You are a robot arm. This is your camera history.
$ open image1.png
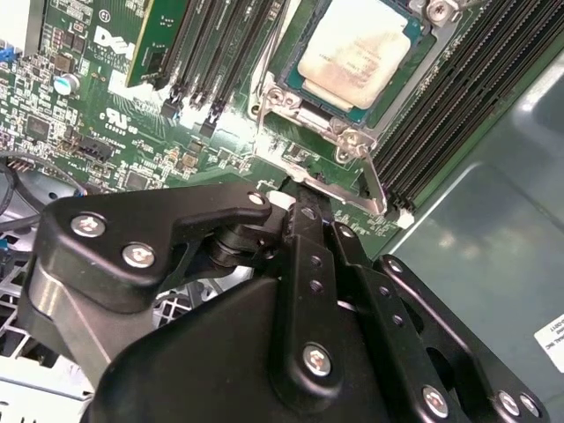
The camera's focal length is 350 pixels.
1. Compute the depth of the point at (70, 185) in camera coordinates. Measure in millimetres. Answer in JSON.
{"answer_mm": 219}
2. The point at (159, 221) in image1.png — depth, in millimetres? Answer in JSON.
{"answer_mm": 82}
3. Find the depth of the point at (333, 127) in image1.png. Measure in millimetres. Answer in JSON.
{"answer_mm": 187}
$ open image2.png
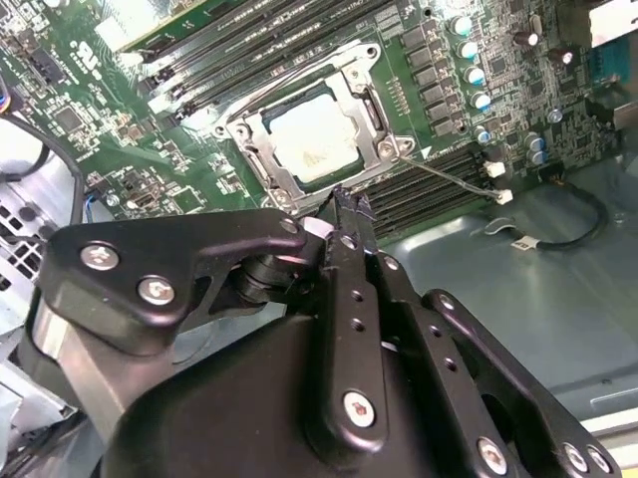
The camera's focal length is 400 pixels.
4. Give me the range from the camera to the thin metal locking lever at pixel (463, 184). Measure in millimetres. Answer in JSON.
{"answer_mm": 244}
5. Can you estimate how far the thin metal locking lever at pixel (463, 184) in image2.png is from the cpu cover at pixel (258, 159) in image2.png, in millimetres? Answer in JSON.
{"answer_mm": 126}
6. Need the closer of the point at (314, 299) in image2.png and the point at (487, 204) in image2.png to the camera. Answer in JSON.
{"answer": "point at (314, 299) in image2.png"}
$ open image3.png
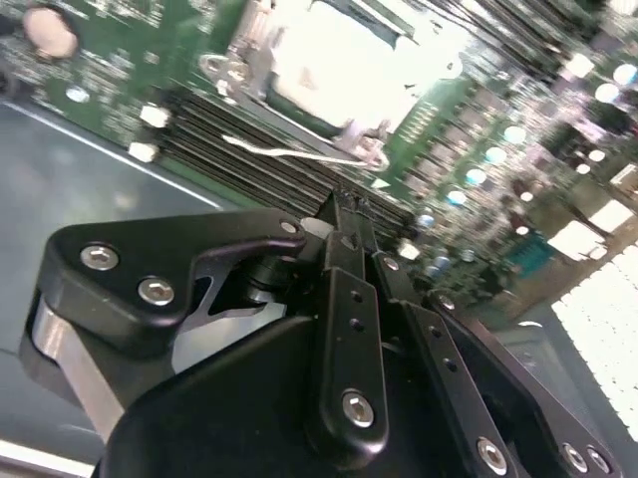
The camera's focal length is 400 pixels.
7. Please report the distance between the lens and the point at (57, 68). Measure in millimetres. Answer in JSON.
{"answer_mm": 186}
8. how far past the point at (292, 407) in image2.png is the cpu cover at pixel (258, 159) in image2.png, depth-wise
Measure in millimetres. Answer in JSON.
{"answer_mm": 167}
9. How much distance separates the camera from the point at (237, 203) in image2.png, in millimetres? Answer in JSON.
{"answer_mm": 255}
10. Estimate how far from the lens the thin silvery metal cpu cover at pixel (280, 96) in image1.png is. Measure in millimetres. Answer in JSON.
{"answer_mm": 176}
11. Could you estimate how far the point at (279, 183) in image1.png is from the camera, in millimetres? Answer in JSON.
{"answer_mm": 212}
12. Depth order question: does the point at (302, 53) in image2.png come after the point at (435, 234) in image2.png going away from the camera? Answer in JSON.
{"answer": false}
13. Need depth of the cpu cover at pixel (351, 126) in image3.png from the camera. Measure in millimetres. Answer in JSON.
{"answer_mm": 190}
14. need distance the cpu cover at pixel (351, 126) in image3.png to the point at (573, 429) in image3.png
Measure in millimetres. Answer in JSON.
{"answer_mm": 147}
